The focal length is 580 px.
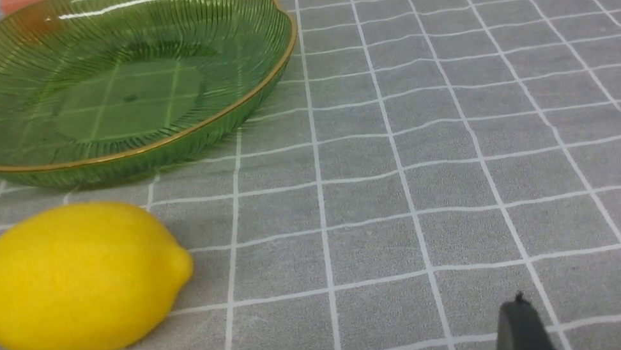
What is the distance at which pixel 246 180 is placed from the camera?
347 millimetres

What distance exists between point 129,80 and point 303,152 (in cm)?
16.8

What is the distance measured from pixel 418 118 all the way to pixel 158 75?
0.203 meters

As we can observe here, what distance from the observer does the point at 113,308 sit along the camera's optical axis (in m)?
0.237

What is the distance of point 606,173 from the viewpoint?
30.9cm

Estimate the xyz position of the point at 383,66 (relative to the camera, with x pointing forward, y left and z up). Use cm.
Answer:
(43.2, -5.4, 8.0)

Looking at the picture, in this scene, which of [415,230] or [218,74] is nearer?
[415,230]

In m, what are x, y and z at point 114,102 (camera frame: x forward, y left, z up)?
(0.428, 0.138, 0.051)

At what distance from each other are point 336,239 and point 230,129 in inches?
4.30

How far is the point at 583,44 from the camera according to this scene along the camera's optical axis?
0.423 metres

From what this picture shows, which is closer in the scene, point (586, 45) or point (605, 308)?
point (605, 308)

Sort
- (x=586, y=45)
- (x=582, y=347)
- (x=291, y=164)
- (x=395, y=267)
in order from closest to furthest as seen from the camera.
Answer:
1. (x=582, y=347)
2. (x=395, y=267)
3. (x=291, y=164)
4. (x=586, y=45)

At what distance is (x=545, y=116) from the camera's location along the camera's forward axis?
1.174ft

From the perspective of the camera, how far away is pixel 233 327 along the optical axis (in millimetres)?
265

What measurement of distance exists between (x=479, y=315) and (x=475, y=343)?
0.60 inches

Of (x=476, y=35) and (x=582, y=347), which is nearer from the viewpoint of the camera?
(x=582, y=347)

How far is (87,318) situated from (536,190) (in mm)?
227

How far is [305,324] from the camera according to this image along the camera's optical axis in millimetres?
259

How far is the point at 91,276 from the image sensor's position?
0.235m

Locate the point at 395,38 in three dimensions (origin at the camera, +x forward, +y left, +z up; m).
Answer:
(0.466, -0.068, 0.109)

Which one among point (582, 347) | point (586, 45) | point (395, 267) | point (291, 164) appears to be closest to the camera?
point (582, 347)

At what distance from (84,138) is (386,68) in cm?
21.3

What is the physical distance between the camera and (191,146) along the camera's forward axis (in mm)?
347
